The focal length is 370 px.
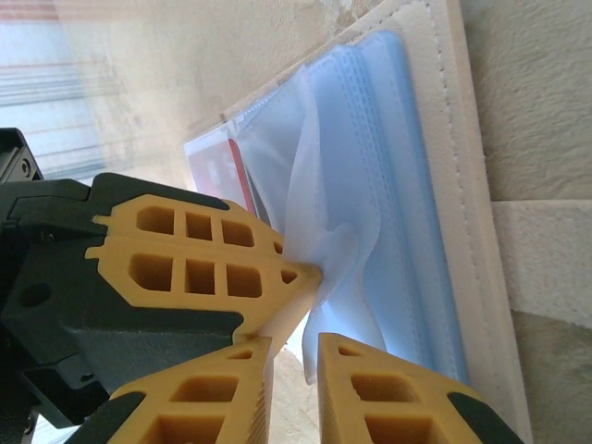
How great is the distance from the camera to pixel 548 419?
0.238ft

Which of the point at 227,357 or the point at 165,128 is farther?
the point at 165,128

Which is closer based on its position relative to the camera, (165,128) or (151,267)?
(151,267)

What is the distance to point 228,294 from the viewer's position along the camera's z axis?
0.09 meters

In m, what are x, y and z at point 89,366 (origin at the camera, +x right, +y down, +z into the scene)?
(-0.047, 0.034, 0.083)

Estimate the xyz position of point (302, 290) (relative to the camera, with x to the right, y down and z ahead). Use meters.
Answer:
(0.002, 0.020, 0.103)

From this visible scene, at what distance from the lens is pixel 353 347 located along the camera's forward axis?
0.08m

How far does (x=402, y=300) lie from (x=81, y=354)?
2.89 inches

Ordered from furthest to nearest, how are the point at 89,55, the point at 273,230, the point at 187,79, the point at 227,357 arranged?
the point at 89,55 > the point at 187,79 > the point at 273,230 > the point at 227,357

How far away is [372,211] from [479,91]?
3.3 cm

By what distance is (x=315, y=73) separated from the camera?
0.09m

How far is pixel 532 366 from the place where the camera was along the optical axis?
0.07 m

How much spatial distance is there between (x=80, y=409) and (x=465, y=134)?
0.12 metres

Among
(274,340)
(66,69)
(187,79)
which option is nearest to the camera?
(274,340)

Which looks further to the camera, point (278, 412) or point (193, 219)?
point (278, 412)

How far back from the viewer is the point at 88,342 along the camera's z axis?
0.247ft

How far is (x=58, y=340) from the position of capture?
7.7 centimetres

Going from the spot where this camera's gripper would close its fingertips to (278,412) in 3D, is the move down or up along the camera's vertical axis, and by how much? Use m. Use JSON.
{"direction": "down", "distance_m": 0.077}

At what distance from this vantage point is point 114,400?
62 mm

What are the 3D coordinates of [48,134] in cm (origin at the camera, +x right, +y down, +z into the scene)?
(-35.2, -12.2, 51.9)

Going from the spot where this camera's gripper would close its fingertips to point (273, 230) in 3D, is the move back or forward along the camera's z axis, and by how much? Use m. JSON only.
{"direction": "forward", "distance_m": 0.025}

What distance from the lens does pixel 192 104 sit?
0.583 ft

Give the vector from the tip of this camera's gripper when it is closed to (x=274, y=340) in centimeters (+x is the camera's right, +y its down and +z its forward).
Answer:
(-0.6, -0.1, 0.4)

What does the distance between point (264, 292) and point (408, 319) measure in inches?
1.46

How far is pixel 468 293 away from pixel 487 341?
0.036 feet

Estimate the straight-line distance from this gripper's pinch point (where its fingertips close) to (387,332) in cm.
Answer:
2.4
